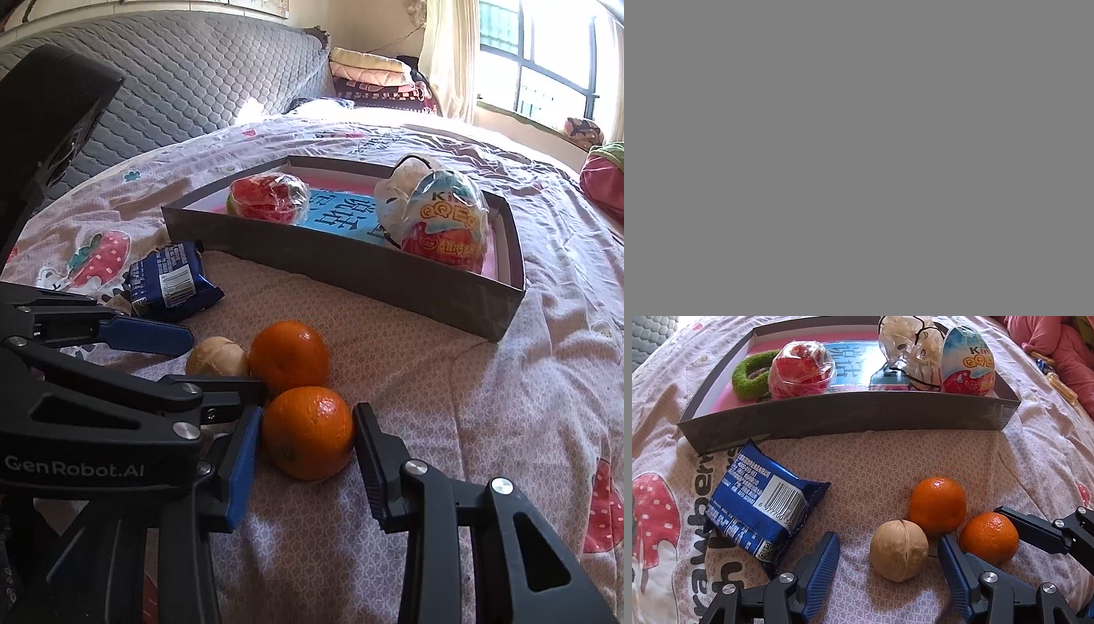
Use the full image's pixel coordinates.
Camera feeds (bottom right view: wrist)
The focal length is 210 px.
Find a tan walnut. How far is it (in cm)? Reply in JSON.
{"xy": [899, 551], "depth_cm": 9.8}
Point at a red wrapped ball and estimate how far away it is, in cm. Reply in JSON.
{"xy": [800, 369], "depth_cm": 11.2}
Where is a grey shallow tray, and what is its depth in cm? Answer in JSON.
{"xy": [842, 415], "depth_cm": 13.9}
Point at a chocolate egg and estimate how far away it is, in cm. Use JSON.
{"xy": [967, 361], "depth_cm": 13.2}
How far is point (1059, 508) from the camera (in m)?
0.15
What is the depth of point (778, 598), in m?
0.06
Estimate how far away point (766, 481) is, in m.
0.10
